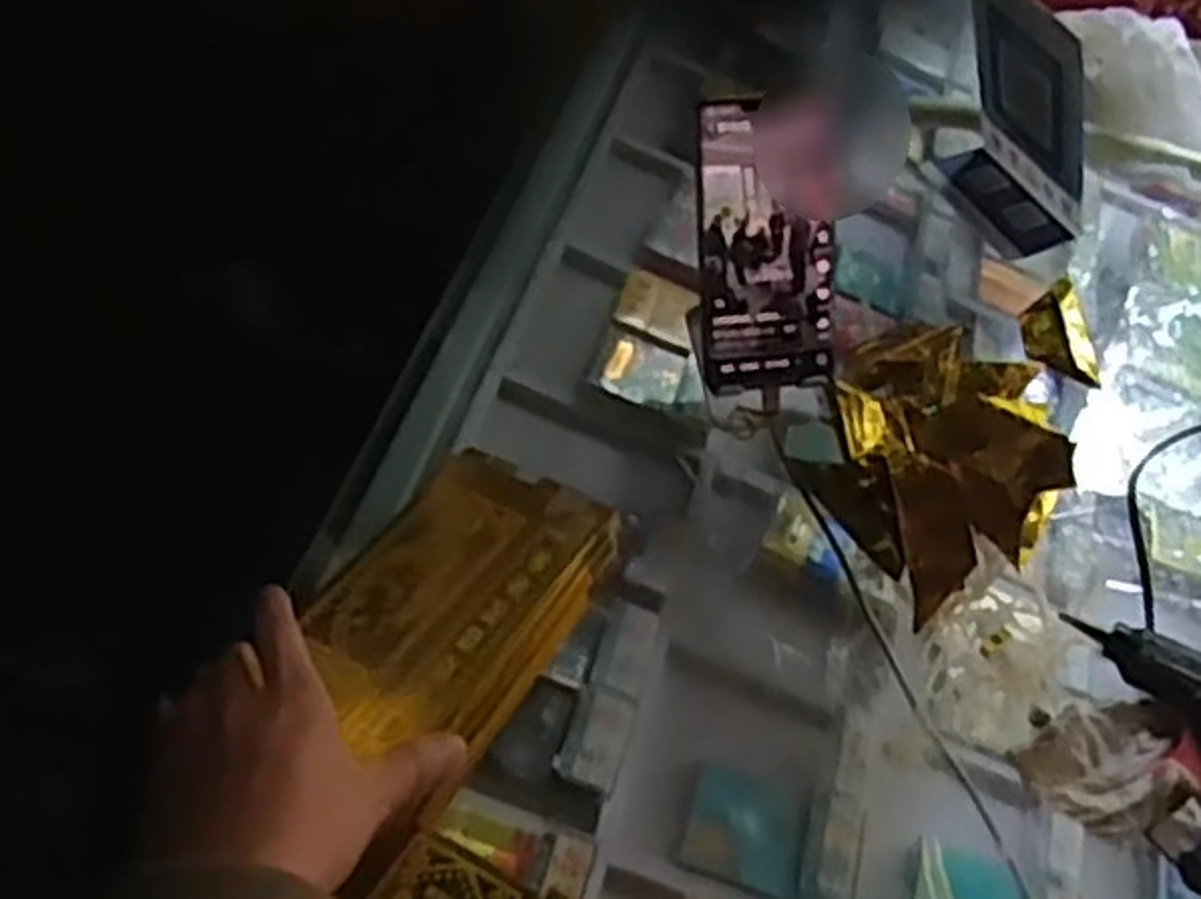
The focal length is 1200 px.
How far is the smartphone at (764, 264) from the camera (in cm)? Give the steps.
Edges: (757, 101), (757, 390)
True span across the view ≈ 15.9 cm
Span in pixels = 390 − 101 = 289 px
Distance = focal length × true span / span in pixels = 1200 × 15.9 / 289 = 66.0 cm
